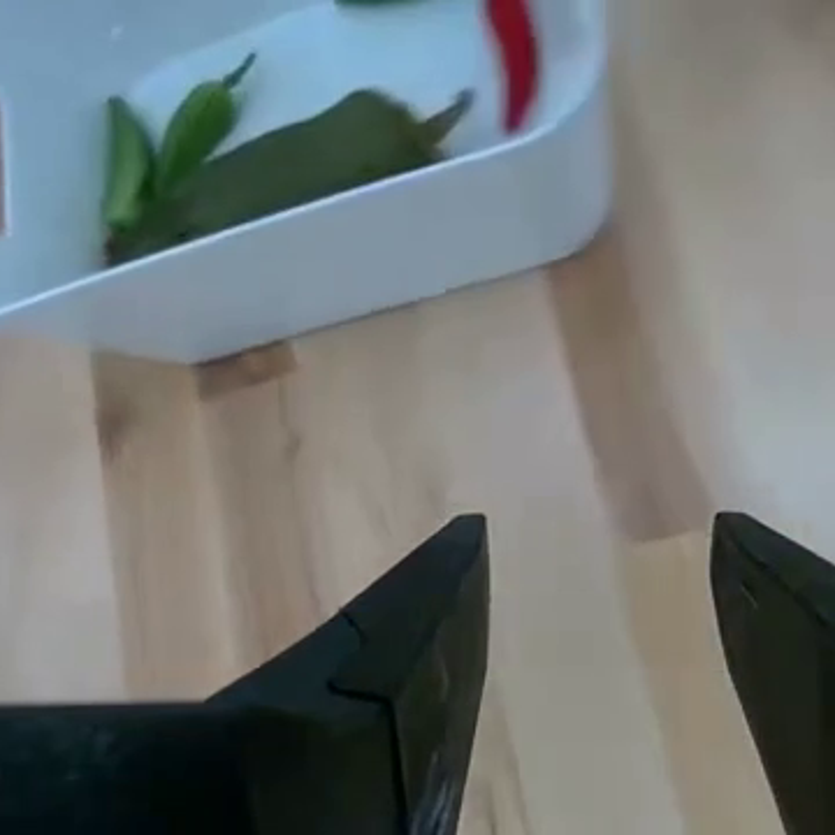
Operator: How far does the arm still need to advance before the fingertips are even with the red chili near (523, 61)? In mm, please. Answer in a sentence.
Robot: Along the tool axis, the red chili near (523, 61) sits beyond the tool tip by 178 mm.
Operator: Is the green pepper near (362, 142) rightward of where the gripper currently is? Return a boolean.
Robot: False
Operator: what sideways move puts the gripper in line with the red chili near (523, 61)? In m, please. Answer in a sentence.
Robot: Centering the tool tip on the red chili near (523, 61) calls for a sideways translation of 0.013 m left.
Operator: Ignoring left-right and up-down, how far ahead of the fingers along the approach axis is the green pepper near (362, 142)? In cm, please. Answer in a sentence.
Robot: Only counting the approach direction, the green pepper near (362, 142) is forward of the fingertip plane by 14.7 cm.
